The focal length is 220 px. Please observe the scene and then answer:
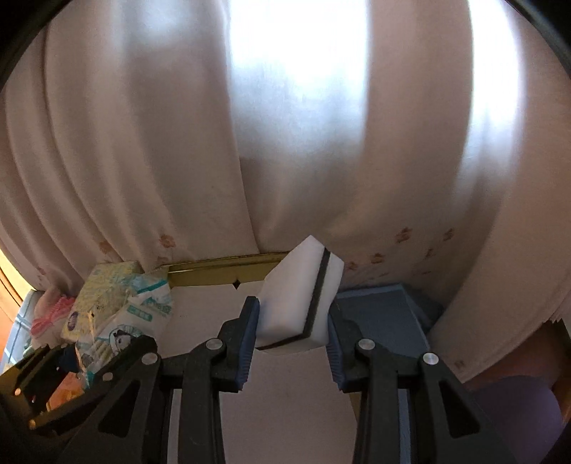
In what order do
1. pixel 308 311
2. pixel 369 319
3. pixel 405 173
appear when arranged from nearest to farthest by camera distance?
pixel 308 311, pixel 405 173, pixel 369 319

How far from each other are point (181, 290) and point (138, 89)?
22.5 cm

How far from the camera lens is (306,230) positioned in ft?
0.667

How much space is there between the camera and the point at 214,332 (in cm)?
20.7

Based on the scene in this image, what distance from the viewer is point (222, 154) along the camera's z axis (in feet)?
0.461

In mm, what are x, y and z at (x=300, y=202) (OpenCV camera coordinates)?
(10, -35, 179)

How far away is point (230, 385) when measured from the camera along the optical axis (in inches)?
2.53

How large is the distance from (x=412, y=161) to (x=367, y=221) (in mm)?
67

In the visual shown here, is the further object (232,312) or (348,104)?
(232,312)

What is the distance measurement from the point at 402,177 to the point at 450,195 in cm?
6.4

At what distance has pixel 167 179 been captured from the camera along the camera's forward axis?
0.489ft

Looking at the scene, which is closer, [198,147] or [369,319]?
[198,147]

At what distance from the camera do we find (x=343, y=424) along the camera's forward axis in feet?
0.434

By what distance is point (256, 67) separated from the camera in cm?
10.4

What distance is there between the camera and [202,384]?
5.5cm

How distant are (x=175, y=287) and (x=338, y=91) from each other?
0.269 metres

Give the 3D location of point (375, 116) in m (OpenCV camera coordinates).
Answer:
(0.060, -0.089, 0.123)

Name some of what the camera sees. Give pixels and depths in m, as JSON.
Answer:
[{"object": "swab bag", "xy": [135, 321], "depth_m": 0.110}, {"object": "tray", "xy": [221, 273], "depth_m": 0.241}, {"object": "blue box", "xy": [385, 314], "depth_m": 0.223}]
